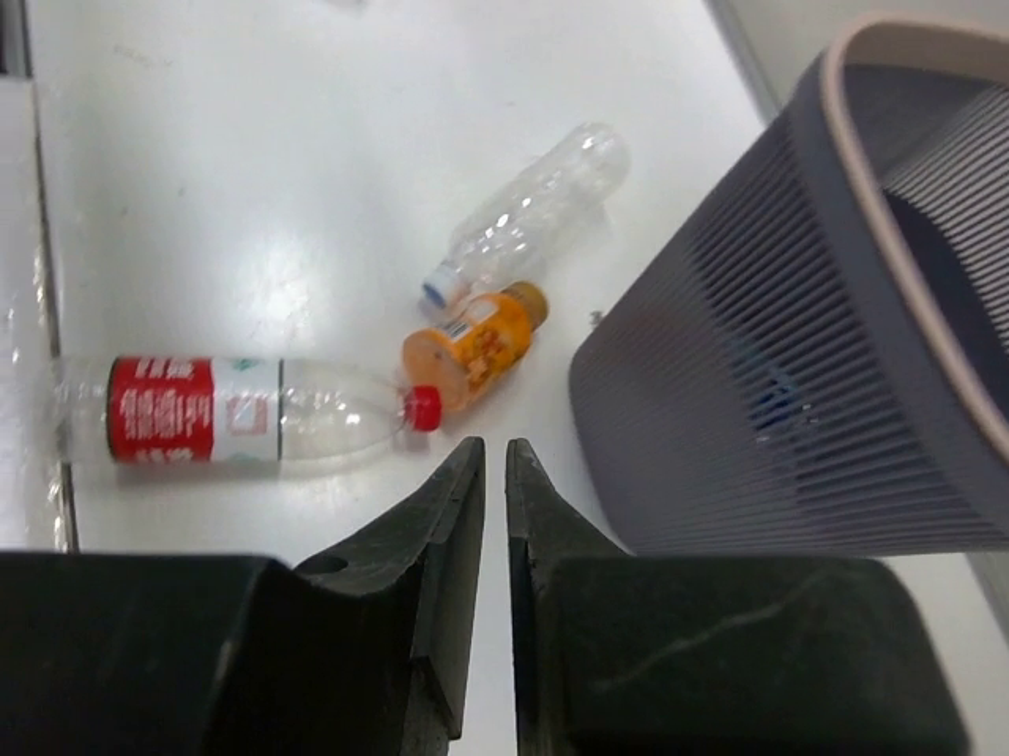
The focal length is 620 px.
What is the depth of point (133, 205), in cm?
43.4
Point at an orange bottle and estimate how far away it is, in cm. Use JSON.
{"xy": [461, 358], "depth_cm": 40.3}
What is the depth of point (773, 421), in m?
0.287
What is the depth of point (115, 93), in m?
0.459
